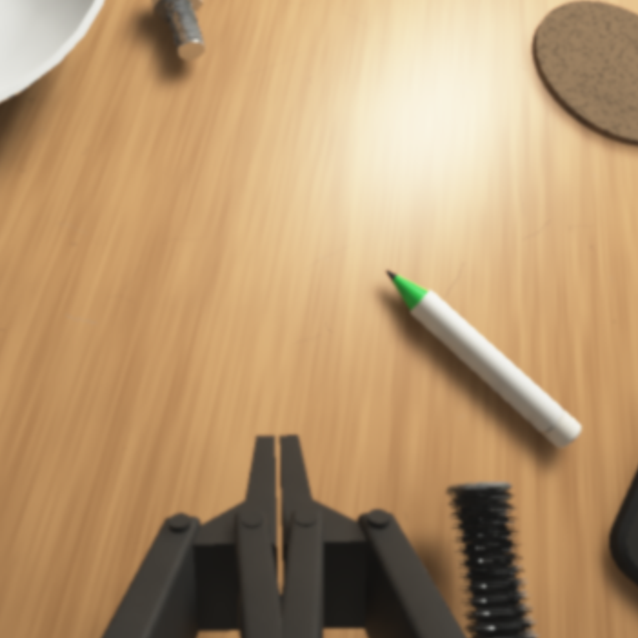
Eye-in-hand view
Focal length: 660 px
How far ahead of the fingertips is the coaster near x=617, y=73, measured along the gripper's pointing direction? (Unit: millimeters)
175 mm.
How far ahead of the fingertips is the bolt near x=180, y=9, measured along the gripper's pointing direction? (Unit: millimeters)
133 mm.
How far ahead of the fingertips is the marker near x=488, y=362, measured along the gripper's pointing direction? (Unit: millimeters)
58 mm.
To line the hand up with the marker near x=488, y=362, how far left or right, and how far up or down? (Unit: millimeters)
74 mm right and 4 mm up.
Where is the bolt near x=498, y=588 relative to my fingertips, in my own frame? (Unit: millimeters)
60 mm right, 33 mm down and 4 mm back.
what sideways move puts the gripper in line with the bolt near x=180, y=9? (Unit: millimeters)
39 mm left.
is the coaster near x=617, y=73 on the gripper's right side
Yes.
